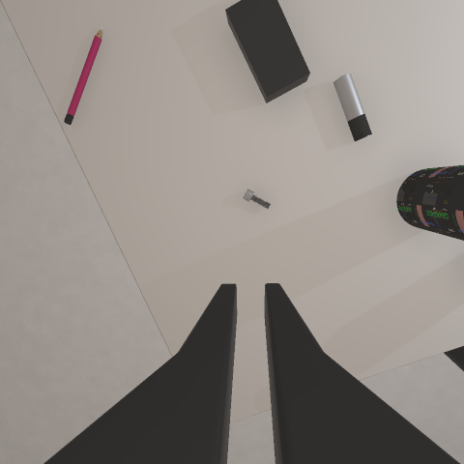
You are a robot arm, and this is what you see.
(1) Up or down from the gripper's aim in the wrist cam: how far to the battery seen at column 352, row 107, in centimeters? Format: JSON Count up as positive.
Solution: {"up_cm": 7.0}
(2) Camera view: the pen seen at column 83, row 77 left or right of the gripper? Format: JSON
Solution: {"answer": "left"}
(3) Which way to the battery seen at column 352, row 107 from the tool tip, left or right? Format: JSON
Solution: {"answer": "right"}
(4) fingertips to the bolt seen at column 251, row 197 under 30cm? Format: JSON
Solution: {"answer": true}
